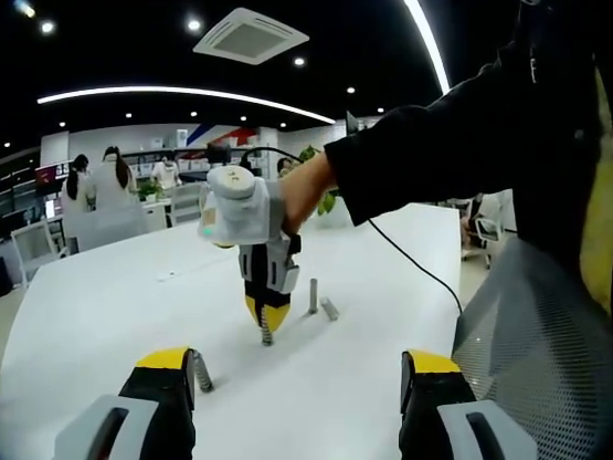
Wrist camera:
Find the distance between the spot at pixel <224, 424> and the camera. Round it. -> Roughly 0.16 m
Find the distance between the spot at pixel <405, 212> and the camera. Round it. -> Roughly 1.38 m
Find the distance between the spot at pixel <249, 385> and the camera. Round it. -> Roughly 0.22 m
